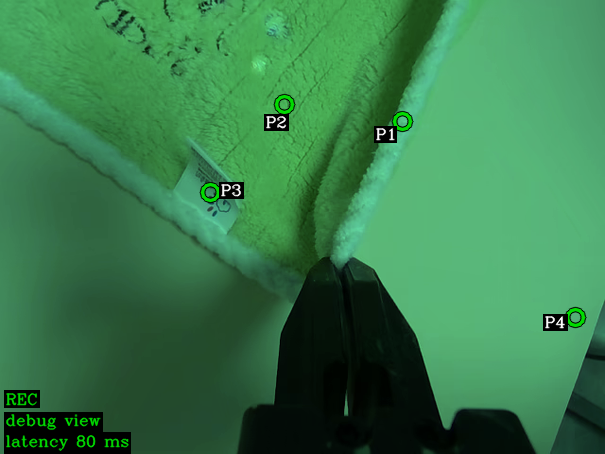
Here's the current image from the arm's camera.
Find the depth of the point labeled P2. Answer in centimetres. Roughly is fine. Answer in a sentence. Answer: The camera is 14 cm from the point labeled P2.
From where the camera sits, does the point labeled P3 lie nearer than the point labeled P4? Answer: Yes
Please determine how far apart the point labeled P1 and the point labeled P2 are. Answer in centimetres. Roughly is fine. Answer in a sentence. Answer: The distance is about 4 cm.
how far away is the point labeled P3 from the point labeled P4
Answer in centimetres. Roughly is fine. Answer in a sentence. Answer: It comes to 22 cm.
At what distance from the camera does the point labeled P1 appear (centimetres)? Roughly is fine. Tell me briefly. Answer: Estimated at 14 cm.
